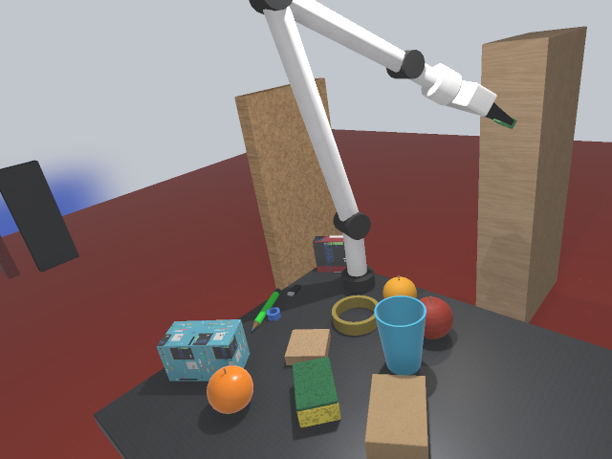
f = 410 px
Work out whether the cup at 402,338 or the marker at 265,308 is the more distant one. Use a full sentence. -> From the camera's viewpoint, the farther of the cup at 402,338 and the marker at 265,308 is the marker.
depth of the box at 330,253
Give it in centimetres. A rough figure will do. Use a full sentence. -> The box at 330,253 sits 93 centimetres from the camera.
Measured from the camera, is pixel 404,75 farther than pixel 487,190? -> No
